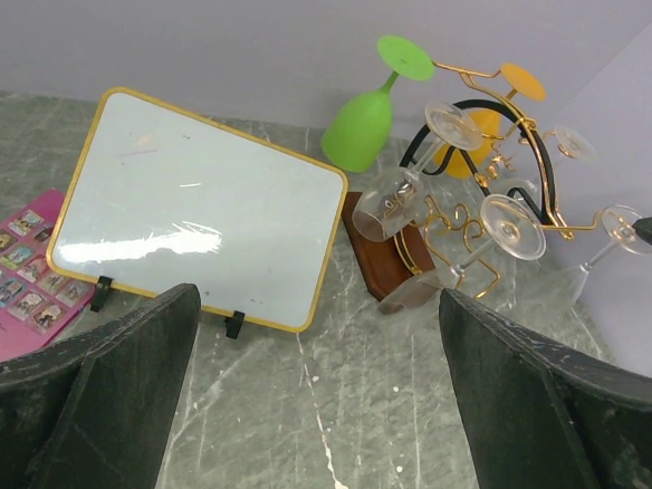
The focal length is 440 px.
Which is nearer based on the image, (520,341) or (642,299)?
(520,341)

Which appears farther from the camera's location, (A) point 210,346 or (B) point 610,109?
(B) point 610,109

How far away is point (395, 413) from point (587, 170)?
2.133 feet

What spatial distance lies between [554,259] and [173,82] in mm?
777

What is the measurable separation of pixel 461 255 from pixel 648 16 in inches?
21.01

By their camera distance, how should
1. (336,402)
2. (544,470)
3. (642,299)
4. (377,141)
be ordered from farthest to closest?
(642,299)
(377,141)
(336,402)
(544,470)

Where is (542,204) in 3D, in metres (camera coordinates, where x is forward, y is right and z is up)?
(0.469, 0.232, 0.043)

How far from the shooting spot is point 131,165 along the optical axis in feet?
1.541

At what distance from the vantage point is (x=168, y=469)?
41.9 cm

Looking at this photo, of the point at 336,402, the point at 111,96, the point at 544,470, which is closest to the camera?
the point at 544,470

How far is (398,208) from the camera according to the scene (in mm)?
524

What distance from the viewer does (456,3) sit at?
2.148ft

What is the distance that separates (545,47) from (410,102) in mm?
253

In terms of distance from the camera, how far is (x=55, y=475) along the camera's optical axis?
71 millimetres

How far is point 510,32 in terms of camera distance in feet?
2.387

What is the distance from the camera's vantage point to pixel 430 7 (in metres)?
0.650

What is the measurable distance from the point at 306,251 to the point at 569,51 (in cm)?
65.0

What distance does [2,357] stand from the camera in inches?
16.16

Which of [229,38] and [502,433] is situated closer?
[502,433]

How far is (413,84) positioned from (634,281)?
1.762ft

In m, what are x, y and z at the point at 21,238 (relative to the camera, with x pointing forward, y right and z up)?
(0.477, -0.337, 0.007)

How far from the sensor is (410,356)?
1.992ft

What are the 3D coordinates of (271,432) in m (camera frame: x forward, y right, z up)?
(0.478, -0.059, -0.205)
